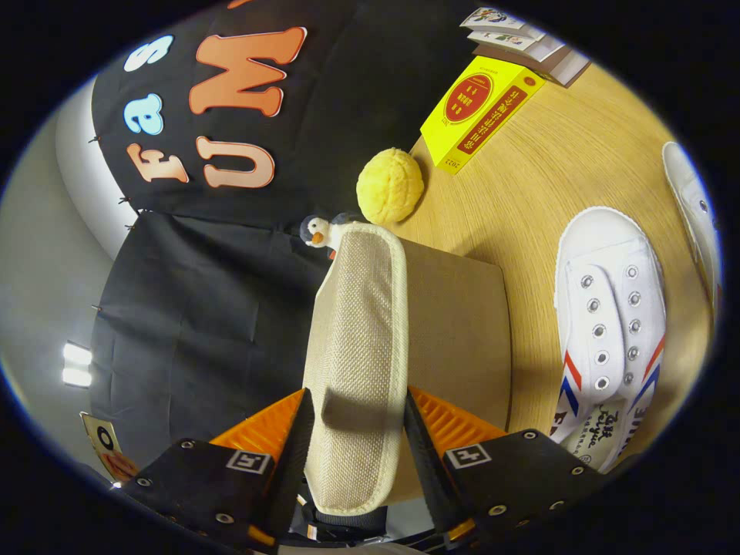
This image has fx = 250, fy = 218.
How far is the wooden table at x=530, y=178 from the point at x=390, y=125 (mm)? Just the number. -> 525
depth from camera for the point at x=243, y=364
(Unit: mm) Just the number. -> 932
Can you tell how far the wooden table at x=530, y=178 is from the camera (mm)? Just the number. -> 223
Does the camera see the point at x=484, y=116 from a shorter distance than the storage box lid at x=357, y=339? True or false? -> False
